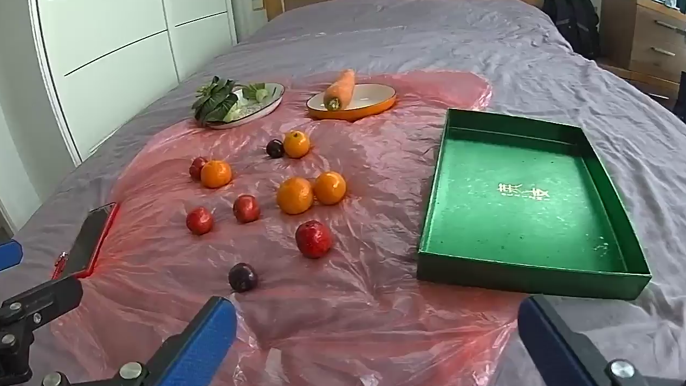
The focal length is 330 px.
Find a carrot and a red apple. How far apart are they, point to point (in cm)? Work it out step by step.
Carrot: pixel (337, 97), depth ≈ 56.6 cm
Red apple: pixel (313, 237), depth ≈ 30.9 cm
Offset in the image plane ≈ 21.6 cm
Depth offset = 56.6 - 30.9 = 25.7 cm
Straight-line distance = √(offset in the image plane² + depth offset²) = √(21.6² + 25.7²) = 33.6 cm
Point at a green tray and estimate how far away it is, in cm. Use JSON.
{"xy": [524, 212], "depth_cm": 34.2}
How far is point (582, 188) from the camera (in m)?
0.371
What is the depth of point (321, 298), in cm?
27.0
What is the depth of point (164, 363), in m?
0.066
